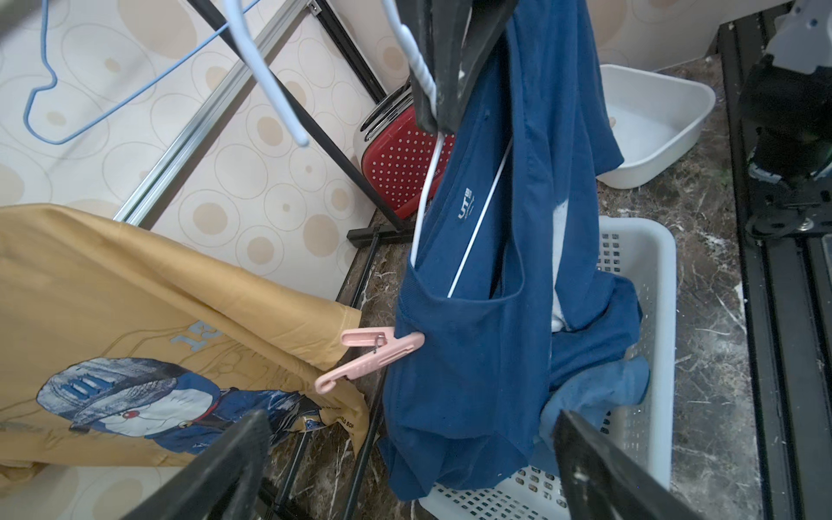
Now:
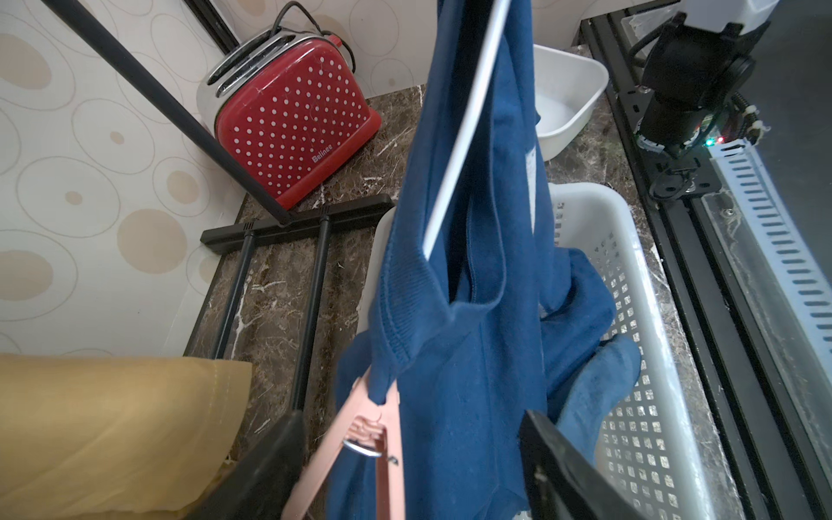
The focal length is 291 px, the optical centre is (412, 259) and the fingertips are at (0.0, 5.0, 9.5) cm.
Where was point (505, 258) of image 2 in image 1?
[525, 276]
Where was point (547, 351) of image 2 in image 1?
[556, 353]
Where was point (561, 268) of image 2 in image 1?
[598, 292]
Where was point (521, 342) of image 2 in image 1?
[532, 341]
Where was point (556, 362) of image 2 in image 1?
[564, 363]
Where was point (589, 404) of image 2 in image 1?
[574, 394]
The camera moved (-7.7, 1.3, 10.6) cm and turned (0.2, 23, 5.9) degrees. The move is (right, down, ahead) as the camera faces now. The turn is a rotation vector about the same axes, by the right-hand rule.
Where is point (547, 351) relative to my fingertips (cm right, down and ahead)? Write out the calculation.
In image 1: (556, 353)
Lens distortion: small
With the camera's turn undone = (556, 353) rotated by (-0.2, -23, -5.9) degrees = (437, 336)
Shift in x = 437 - 547 = -110 px
Pixels from centre = 437 - 412 = 25 px
Depth = (focal length * move right - pixels from centre * move ahead) / shift = (291 * (-7.7) - 25 * 10.6) / (-110) = (-2240.7 - 265) / (-110) = -2505.7 / (-110) = 22.8 cm
Right of the camera ≈ 10.5 cm
Down from the camera ≈ 6.7 cm
Offset = (right, down, depth) - fingertips = (10.5, 6.7, 22.8) - (0.0, 5.0, 9.5) = (10.5, 1.7, 13.3) cm
If I closed now, would that point be between the fingertips? no
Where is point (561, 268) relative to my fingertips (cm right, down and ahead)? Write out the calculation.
In image 1: (598, 292)
Lens distortion: small
With the camera's turn undone = (598, 292) rotated by (-0.2, -23, -5.9) degrees = (463, 277)
Shift in x = 463 - 561 = -98 px
Pixels from centre = 463 - 412 = 51 px
Depth = (focal length * move right - pixels from centre * move ahead) / shift = (291 * (-7.7) - 51 * 10.6) / (-98) = (-2240.7 - 540.6) / (-98) = -2781.3 / (-98) = 28.4 cm
Right of the camera = (x - centre x) * depth / focal length = (561 - 412) * 28.4 / 291 = 14.5 cm
Down from the camera = (y - centre y) * depth / focal length = (268 - 259) * 28.4 / 291 = 0.9 cm
Offset = (right, down, depth) - fingertips = (14.5, 0.9, 28.4) - (0.0, 5.0, 9.5) = (14.5, -4.1, 18.9) cm
If I closed now, would that point be between the fingertips? no
